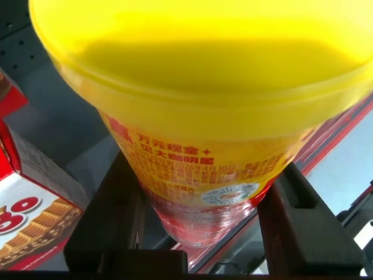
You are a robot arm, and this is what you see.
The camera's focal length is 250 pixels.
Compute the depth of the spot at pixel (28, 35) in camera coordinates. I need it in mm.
~312 mm
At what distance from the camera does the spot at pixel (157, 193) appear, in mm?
~74 mm
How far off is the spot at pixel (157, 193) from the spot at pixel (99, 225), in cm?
~1.8 cm
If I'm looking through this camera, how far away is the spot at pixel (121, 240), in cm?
~6.6 cm
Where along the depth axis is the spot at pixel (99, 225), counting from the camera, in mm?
~69 mm
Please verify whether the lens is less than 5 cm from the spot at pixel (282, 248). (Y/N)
N
